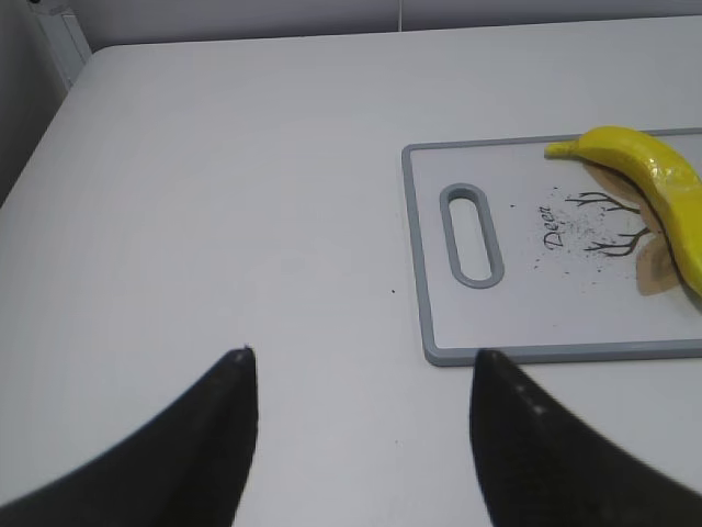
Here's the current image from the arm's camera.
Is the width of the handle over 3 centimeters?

yep

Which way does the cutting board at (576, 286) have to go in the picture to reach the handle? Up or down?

up

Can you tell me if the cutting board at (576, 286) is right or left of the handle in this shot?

right

